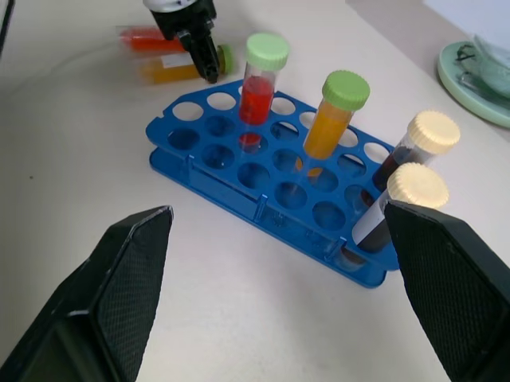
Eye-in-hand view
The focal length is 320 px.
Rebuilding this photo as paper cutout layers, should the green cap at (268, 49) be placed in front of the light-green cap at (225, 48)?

Yes.

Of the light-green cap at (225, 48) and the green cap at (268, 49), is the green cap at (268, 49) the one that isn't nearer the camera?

No.

